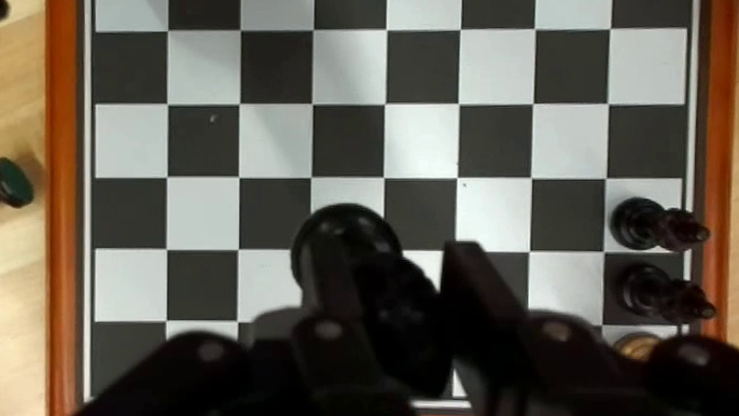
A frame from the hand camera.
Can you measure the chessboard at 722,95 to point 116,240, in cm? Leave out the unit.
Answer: 33.5
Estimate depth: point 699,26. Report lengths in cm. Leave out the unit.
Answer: 44.9
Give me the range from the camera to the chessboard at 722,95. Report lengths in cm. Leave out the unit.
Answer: 45.3
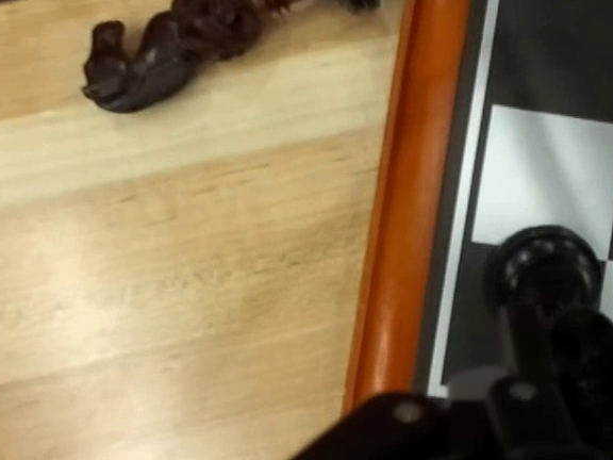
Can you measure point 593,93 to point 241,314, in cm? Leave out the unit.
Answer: 12.7
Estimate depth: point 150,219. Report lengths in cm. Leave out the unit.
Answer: 25.7
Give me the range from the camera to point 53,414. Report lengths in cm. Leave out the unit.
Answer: 25.8
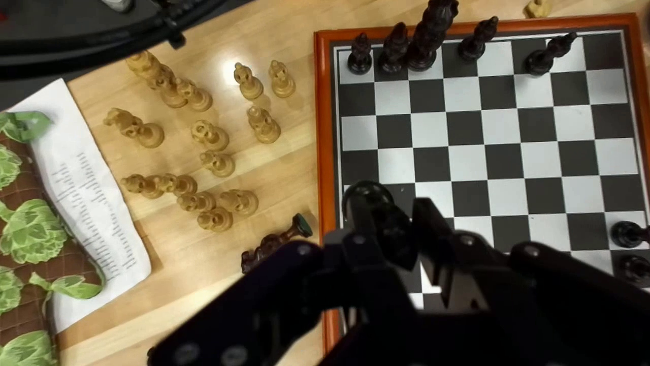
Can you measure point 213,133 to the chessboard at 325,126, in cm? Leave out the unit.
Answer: 12.6
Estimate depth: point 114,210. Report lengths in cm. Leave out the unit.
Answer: 44.9
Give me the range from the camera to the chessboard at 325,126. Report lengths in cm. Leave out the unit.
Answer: 42.9
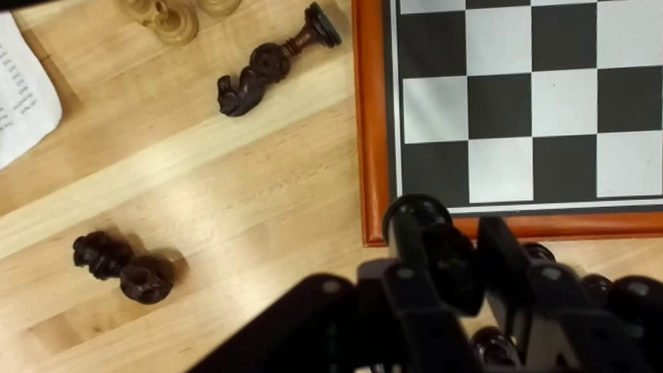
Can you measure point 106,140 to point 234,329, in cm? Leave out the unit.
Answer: 15.9
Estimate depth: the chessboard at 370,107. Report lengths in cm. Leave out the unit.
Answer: 32.0
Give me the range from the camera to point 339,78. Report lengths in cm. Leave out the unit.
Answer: 33.6
